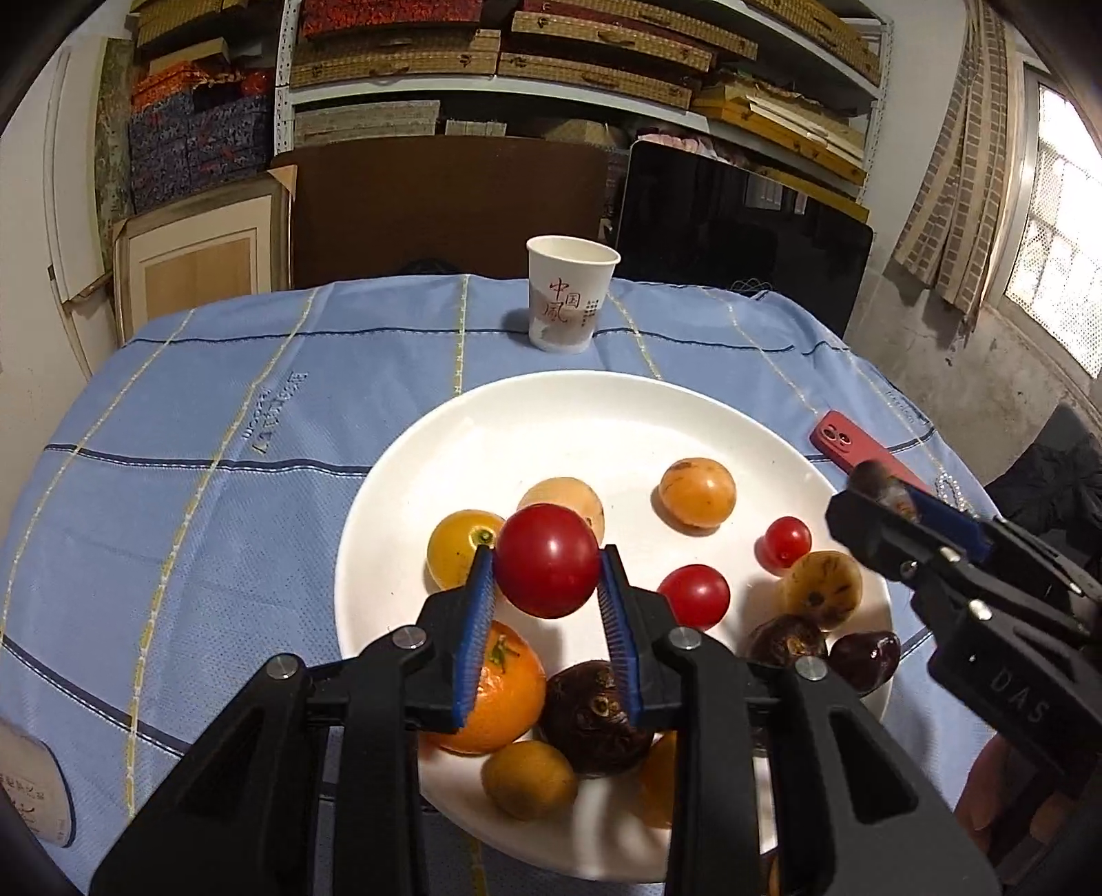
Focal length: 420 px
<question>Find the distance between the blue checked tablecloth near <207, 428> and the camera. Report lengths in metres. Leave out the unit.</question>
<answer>0.222</answer>
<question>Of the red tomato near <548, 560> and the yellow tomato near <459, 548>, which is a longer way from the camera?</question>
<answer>yellow tomato</answer>
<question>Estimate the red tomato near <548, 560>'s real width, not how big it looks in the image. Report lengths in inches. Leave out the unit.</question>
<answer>1.1</answer>
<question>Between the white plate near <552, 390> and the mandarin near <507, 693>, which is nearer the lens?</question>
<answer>mandarin</answer>
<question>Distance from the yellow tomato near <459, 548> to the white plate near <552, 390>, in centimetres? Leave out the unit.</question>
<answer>12.4</answer>
